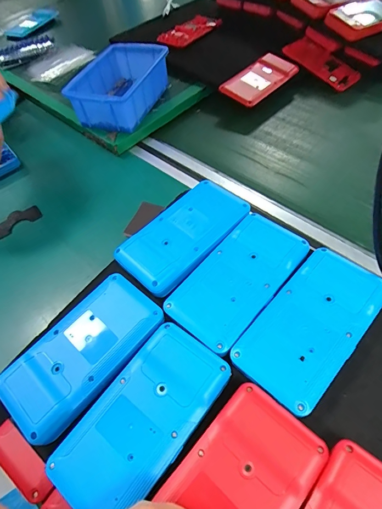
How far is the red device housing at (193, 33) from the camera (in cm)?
58.5
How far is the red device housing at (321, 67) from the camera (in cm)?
51.5
